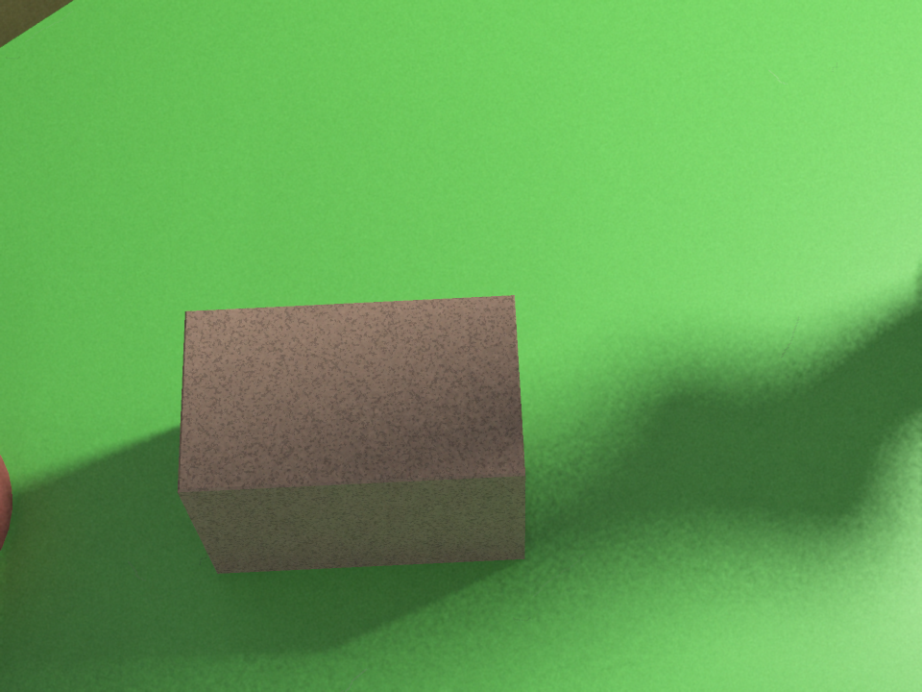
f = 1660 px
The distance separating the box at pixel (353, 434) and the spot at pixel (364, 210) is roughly 16.5 cm.
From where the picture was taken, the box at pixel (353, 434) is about 56.7 cm away.
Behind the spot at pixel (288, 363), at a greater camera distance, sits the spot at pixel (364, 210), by 12.7 cm.
